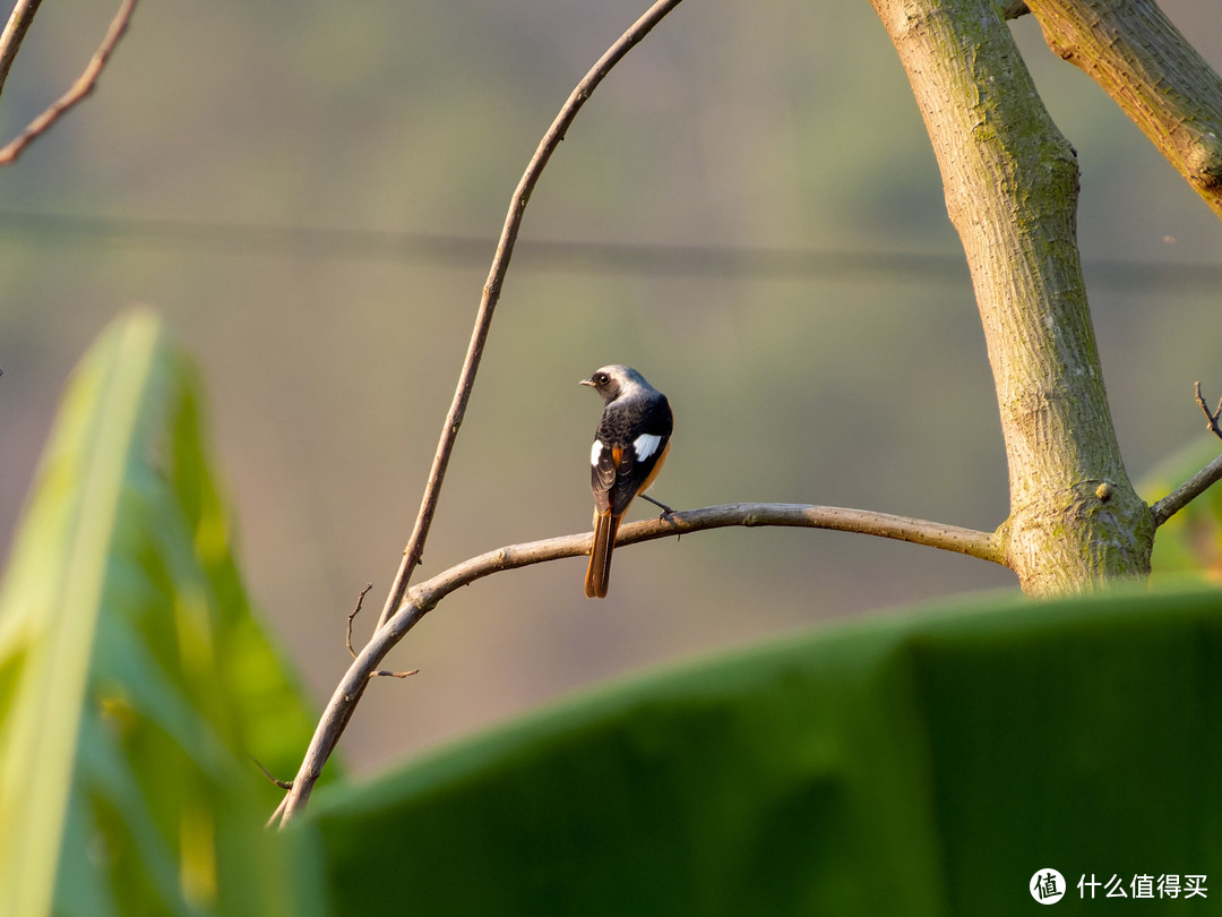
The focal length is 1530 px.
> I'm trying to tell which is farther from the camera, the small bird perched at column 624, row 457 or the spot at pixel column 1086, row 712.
the small bird perched at column 624, row 457
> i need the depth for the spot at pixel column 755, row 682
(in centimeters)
about 34.9cm
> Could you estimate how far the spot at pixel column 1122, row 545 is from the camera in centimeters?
about 53.6cm
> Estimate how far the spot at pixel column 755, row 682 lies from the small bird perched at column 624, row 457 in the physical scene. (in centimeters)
about 57.4cm
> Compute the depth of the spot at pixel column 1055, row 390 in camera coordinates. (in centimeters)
about 55.0cm
